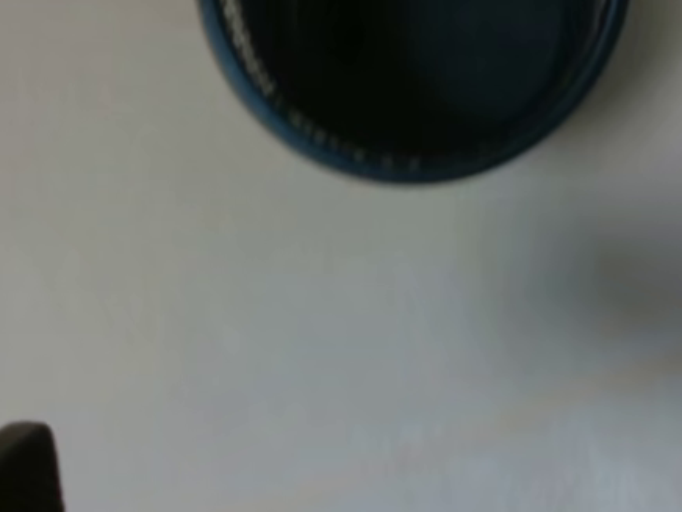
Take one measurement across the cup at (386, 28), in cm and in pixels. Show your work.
Actual size ≈ 8.9 cm
Opposite edges: (204, 28), (621, 28)
Size in the image = 621 − 204 = 417 px
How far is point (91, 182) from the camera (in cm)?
30.0
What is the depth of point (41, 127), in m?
0.299
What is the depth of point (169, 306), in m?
0.304
